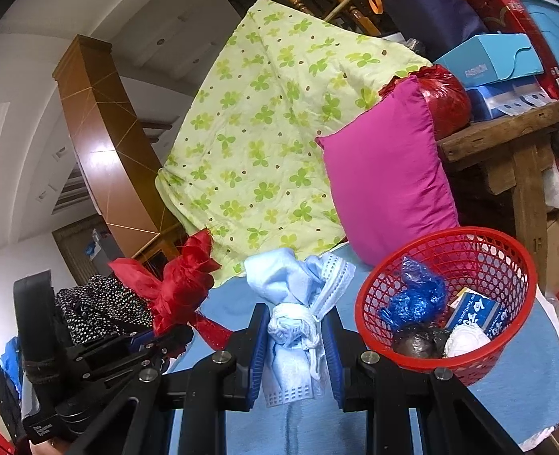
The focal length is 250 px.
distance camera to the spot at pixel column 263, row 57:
42.8 inches.
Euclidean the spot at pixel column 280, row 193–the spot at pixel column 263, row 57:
29.8 inches.
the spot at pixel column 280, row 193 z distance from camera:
47.5 inches.
